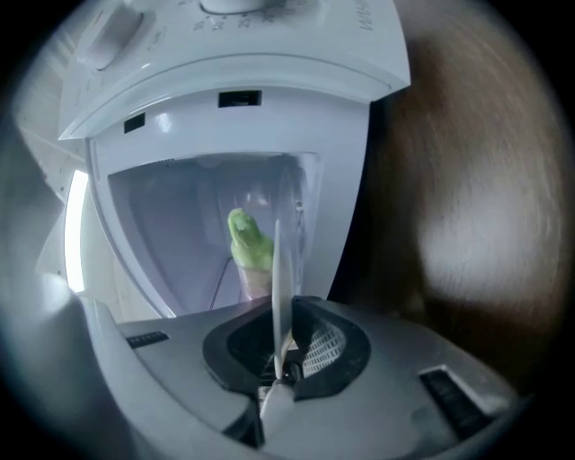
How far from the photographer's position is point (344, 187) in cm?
8.7

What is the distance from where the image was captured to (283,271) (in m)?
0.100

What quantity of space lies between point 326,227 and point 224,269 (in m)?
0.337

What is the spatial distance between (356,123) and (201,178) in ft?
0.903

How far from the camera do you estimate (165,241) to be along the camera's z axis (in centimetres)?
14.1

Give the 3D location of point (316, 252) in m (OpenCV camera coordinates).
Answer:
(0.023, 0.020, 0.109)

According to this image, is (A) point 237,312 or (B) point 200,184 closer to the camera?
(A) point 237,312

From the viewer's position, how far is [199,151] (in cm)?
7.1

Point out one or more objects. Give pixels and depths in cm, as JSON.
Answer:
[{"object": "plate", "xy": [279, 260], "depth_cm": 10.0}]

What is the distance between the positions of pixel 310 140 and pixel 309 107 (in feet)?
0.065

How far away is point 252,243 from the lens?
9.9cm

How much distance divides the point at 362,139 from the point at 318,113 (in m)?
0.033

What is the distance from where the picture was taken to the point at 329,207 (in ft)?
0.305

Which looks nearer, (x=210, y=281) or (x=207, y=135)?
(x=207, y=135)

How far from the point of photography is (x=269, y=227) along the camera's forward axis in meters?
0.388

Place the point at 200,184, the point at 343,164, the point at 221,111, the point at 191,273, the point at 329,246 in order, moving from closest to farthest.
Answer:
the point at 221,111, the point at 343,164, the point at 329,246, the point at 191,273, the point at 200,184

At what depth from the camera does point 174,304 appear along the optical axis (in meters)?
0.139

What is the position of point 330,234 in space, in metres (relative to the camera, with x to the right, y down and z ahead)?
(0.032, 0.005, 0.103)
